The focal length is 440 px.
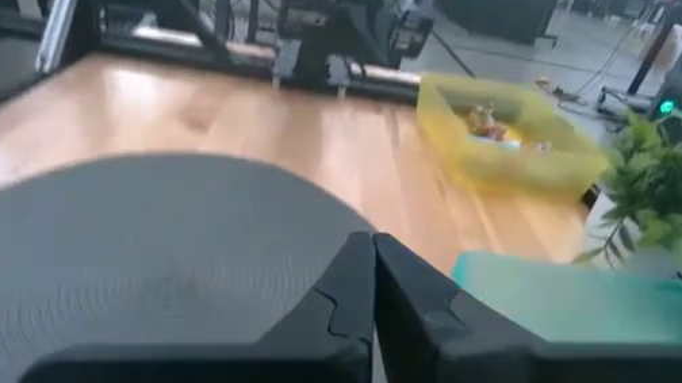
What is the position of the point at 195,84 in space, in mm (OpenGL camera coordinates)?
(-218, 160, -649)

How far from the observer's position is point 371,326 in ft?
0.207

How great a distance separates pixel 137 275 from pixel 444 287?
0.297 meters

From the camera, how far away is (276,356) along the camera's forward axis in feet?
0.113

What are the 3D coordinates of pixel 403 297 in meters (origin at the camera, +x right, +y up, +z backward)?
(0.011, -0.018, -0.075)

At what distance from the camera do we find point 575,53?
4650 mm

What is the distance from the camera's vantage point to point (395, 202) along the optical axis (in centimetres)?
47.2

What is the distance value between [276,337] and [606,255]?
42.0cm

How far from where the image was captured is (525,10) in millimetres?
4679

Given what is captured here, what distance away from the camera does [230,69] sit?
2.306 ft

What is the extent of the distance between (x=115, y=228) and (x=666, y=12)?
172.96 inches

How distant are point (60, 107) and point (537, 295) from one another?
0.547 metres

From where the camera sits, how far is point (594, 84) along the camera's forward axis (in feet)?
14.206

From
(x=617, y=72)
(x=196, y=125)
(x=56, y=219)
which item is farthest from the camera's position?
(x=617, y=72)

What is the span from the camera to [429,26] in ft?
1.739

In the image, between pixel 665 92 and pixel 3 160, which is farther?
pixel 665 92

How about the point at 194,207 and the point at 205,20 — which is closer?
the point at 194,207

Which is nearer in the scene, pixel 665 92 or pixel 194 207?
pixel 194 207

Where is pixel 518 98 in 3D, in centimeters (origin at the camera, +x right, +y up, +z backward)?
(29.1, 15.3, -71.9)

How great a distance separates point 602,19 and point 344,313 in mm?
5448

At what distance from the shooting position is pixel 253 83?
0.690 m

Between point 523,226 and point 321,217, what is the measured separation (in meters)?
0.223

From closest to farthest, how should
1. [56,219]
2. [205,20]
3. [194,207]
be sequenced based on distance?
[56,219] → [194,207] → [205,20]
